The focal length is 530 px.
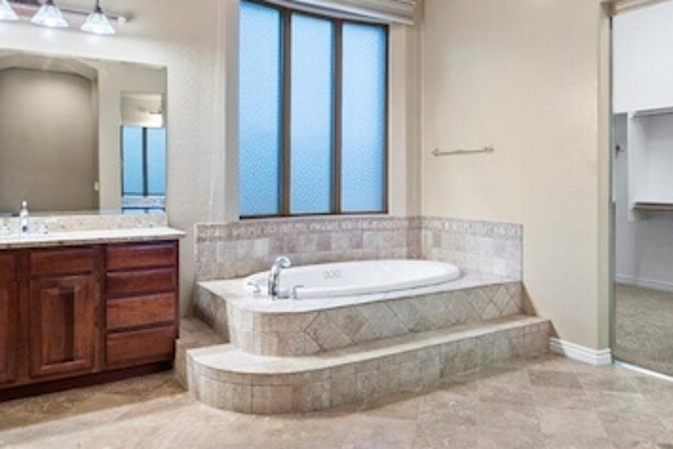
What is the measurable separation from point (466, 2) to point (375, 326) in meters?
2.62

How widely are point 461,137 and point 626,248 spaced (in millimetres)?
2758

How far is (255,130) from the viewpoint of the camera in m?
4.12

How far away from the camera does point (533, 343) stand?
350 centimetres

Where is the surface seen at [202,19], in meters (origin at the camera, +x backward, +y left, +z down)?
(-3.65, 0.92, -1.43)

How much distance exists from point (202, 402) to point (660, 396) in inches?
94.5

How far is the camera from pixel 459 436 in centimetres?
244

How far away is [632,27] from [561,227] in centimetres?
322

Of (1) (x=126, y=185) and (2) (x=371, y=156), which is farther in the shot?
(2) (x=371, y=156)

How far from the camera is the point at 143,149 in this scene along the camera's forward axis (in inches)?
140

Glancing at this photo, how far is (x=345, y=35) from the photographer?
444 cm

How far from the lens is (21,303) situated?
2.86 meters

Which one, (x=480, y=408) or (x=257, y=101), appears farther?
(x=257, y=101)

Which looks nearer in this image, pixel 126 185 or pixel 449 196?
pixel 126 185

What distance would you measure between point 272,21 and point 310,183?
1.32m

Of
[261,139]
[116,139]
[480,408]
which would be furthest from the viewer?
[261,139]

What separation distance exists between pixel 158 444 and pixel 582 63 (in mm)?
3115

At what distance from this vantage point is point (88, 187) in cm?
346

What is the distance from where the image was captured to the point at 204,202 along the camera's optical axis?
379cm

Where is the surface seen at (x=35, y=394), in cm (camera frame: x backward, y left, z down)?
(-301, 157, 88)

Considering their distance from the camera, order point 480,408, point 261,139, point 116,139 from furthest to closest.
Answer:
point 261,139
point 116,139
point 480,408

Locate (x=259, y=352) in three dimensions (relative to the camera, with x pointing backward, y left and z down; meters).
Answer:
(-2.95, 0.40, 0.67)

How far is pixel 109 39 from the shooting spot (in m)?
3.41
